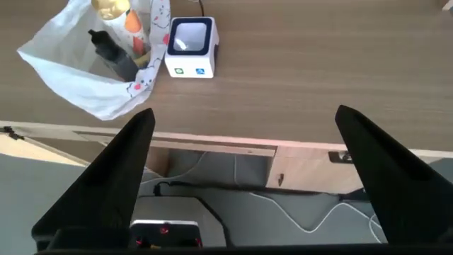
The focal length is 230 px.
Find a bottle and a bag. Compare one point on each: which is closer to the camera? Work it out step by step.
Bottle: pixel (118, 61), depth ≈ 41.3 cm
Bag: pixel (59, 53), depth ≈ 48.3 cm
Comparison: 41.3 < 48.3
Closer to the camera: bottle
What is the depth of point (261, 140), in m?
0.426
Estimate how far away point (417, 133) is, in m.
0.403
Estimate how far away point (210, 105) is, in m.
0.466
